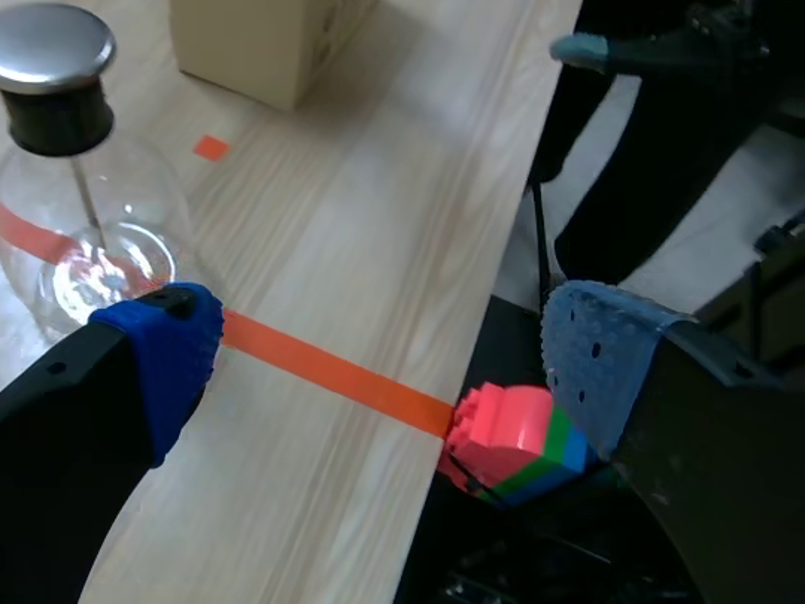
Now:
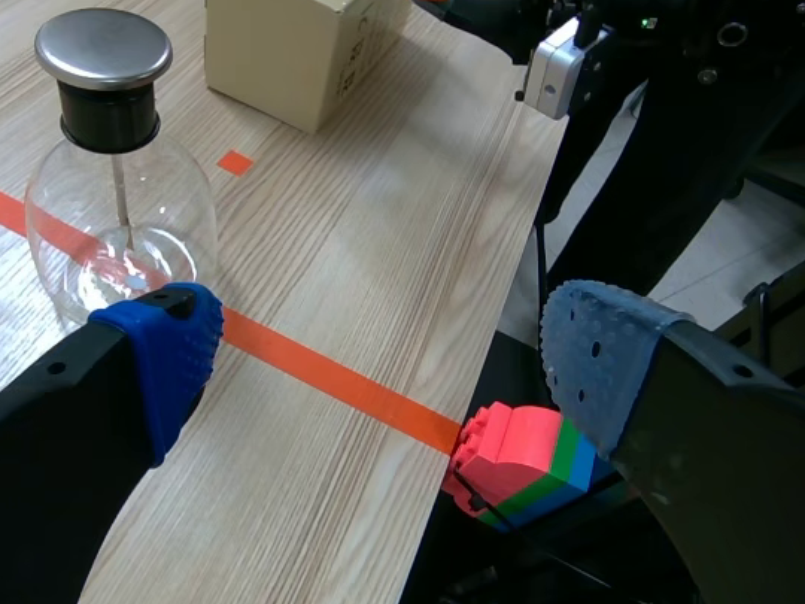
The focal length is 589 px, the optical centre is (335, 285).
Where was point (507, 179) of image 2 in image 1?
[496, 143]
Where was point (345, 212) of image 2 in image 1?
[327, 192]
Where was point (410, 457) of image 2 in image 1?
[401, 445]
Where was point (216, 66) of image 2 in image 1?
[185, 47]
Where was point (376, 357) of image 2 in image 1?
[364, 341]
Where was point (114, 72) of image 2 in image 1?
[54, 73]
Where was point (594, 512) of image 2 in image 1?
[589, 491]
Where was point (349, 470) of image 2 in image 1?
[340, 460]
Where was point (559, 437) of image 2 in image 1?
[552, 420]
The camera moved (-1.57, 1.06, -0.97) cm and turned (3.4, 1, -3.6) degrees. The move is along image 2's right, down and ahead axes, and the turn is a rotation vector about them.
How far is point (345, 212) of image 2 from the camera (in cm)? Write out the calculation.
In image 1: (327, 192)
Lens distortion: small
With the camera's turn undone = (327, 192) rotated by (-3.4, -1, 3.6) degrees = (322, 227)
Shift in x = 322 - 345 = -23 px
Pixels from centre = 322 - 335 = -13 px
Depth = (focal length × move right - pixels from centre × move ahead) / shift = (589 × (-1.57) - (-13) × (-0.97)) / (-23) = (-924.73 - 12.61) / (-23) = -937.34 / (-23) = 40.8 cm
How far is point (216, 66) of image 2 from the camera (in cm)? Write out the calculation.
In image 1: (185, 47)
Lens distortion: small
With the camera's turn undone = (185, 47) rotated by (-3.4, -1, 3.6) degrees = (191, 77)
Shift in x = 191 - 216 = -25 px
Pixels from centre = 191 - 335 = -144 px
Depth = (focal length × move right - pixels from centre × move ahead) / shift = (589 × (-1.57) - (-144) × (-0.97)) / (-25) = (-924.73 - 139.68) / (-25) = -1064.41 / (-25) = 42.6 cm
